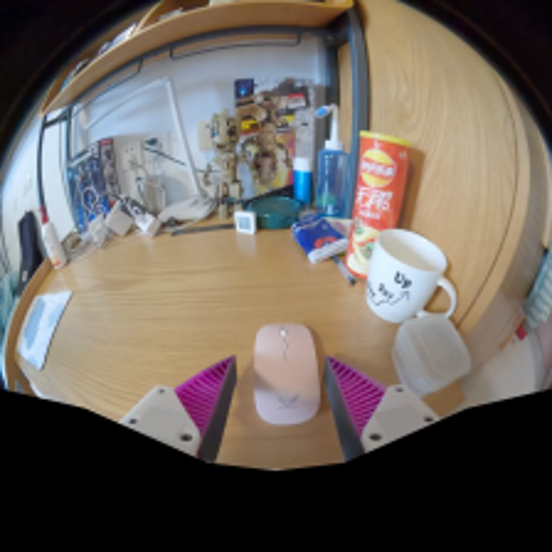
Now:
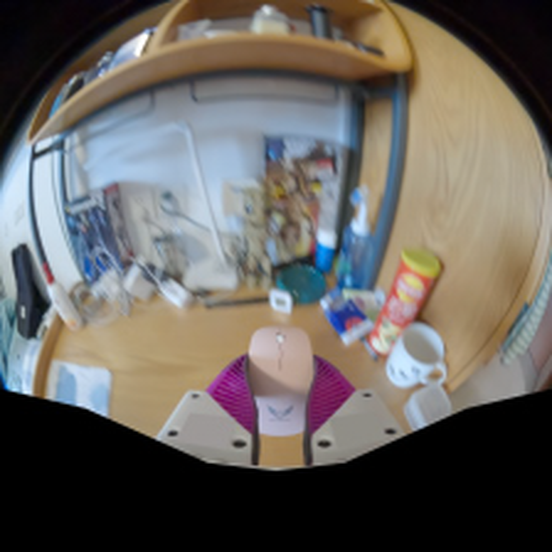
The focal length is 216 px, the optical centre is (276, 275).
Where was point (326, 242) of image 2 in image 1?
[302, 168]
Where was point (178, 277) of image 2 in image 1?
[156, 212]
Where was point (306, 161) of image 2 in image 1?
[276, 94]
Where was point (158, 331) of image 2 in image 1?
[123, 256]
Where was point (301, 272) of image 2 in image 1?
[276, 200]
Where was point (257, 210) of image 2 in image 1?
[221, 132]
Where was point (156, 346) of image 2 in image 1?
[116, 267]
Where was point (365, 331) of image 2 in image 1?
[340, 249]
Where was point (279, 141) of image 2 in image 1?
[249, 80]
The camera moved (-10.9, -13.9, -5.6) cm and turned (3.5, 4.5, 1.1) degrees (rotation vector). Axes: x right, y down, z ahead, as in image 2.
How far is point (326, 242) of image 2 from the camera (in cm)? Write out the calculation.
Same point in image 1: (302, 168)
Lens distortion: too large to triangulate
Depth ≈ 53.5 cm
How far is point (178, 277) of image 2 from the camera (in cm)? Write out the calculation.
Same point in image 1: (156, 212)
Lens distortion: too large to triangulate
Depth ≈ 55.6 cm
